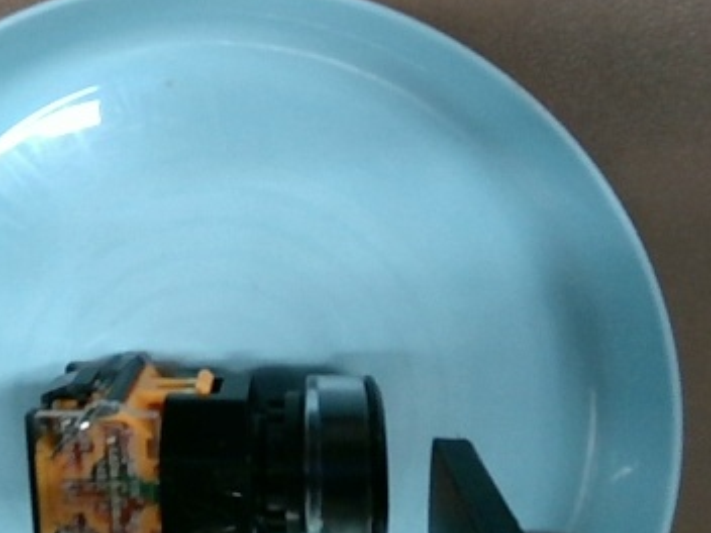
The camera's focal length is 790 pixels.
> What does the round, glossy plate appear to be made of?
Glazed ceramic or glossy plastic
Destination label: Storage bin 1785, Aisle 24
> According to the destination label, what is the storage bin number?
The storage bin number is 1785.
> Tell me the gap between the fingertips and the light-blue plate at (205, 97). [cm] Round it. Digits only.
8
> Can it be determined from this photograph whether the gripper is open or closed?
No, this cannot be determined, because only one dark wedge-shaped part that may be a gripper finger is plainly visible.
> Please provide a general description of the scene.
A glossy light-blue plate rests on a brown surface. An orange and black component with a cylindrical black end lies on the plate and is cut off by the lower edge of the view. A dark wedge-shaped piece is also visible at the bottom, to the right of the component.
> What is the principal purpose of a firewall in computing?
A firewall monitors and filters network traffic in order to block unauthorised access.
